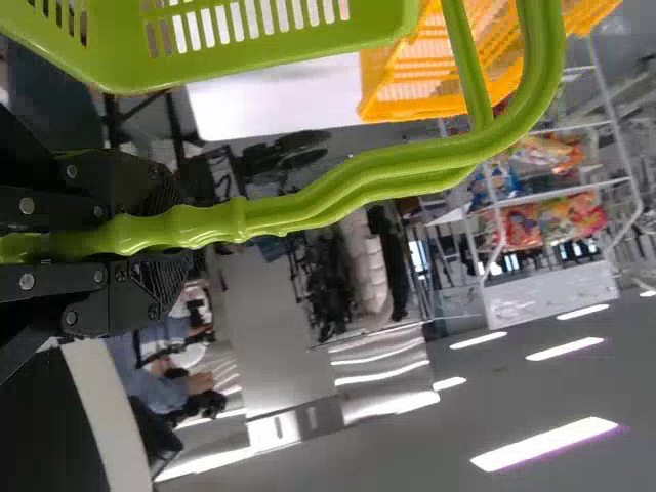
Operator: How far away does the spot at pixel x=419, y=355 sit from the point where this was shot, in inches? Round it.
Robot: 163 in
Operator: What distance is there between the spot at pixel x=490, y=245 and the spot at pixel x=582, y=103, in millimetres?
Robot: 2364 mm
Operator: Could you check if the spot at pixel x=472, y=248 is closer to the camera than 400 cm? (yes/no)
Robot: yes
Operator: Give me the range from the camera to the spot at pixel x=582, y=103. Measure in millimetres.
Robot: 3310 mm
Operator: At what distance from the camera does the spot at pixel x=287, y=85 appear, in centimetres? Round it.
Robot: 88 cm
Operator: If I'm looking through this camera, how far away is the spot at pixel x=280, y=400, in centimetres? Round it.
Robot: 489 cm
